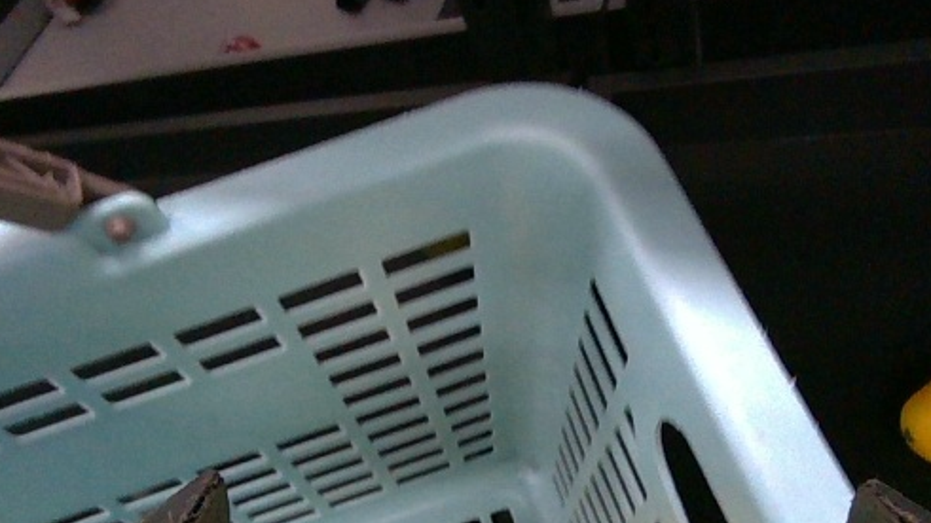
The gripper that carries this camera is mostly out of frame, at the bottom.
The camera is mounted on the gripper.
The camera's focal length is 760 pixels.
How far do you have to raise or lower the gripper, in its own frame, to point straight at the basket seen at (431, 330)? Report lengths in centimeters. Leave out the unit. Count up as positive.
-5.1

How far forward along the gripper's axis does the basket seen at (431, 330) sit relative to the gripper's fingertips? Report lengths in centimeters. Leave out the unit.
13.5

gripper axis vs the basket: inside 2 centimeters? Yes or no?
no

